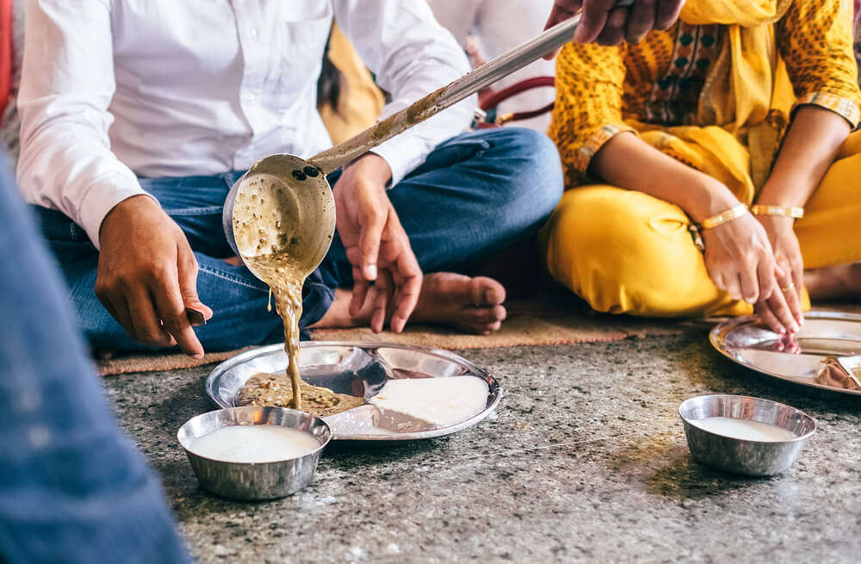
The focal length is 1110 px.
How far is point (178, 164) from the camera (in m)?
1.413
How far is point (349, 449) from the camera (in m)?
1.057
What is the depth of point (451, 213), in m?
1.429
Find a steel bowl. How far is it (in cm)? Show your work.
Location: (257, 472)
Opposite edges: (185, 453), (319, 453)
Apparent span = 319 − 185 = 134 px
Actual span ≈ 11.6 cm
Distance from the camera = focal length × actual span ÷ apparent span = 1110 × 11.6 ÷ 134 = 96.1 cm
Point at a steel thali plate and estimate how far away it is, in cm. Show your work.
Location: (354, 380)
Opposite edges: (212, 372), (501, 390)
Apparent span = √((501 − 212)² + (390 − 372)²) = 290 px
Actual span ≈ 31.4 cm
Distance from the camera = focal length × actual span ÷ apparent span = 1110 × 31.4 ÷ 290 = 120.2 cm
